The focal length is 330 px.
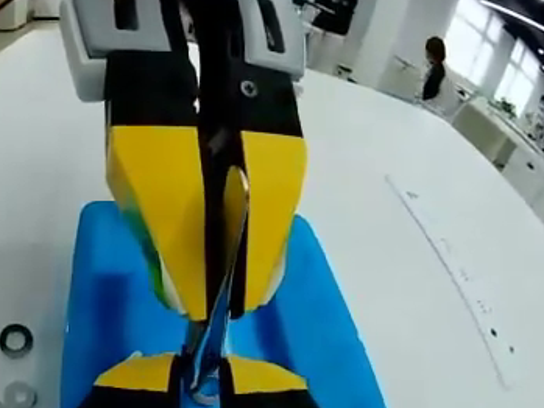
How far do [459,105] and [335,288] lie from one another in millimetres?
2908

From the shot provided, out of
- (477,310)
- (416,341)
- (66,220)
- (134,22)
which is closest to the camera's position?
(134,22)

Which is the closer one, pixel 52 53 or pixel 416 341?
pixel 416 341

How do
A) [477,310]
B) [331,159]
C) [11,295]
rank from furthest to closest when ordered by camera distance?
[331,159] > [477,310] > [11,295]

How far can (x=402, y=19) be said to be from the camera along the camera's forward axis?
3147 mm

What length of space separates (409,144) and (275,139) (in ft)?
1.823

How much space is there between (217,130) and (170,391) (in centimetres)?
7.4

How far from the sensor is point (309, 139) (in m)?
0.413

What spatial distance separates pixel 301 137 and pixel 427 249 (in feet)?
0.922

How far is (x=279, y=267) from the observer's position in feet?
0.287

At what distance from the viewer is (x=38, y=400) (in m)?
0.102

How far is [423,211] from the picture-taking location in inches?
14.87

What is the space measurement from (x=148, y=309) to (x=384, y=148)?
0.435 m

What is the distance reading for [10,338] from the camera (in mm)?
116

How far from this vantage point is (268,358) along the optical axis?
167mm

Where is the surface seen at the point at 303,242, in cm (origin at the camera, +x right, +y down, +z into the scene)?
(1.7, 2.1, 18.1)

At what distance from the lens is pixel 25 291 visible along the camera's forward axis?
0.457 feet

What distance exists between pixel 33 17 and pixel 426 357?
485.7 centimetres

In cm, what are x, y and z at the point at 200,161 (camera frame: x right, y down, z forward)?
(-1.7, -1.0, 7.6)

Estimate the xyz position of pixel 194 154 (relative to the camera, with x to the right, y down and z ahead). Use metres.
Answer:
(-0.018, -0.012, 0.075)

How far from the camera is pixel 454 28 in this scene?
3581mm

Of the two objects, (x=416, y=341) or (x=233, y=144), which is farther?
(x=416, y=341)

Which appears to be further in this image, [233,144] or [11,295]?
[11,295]
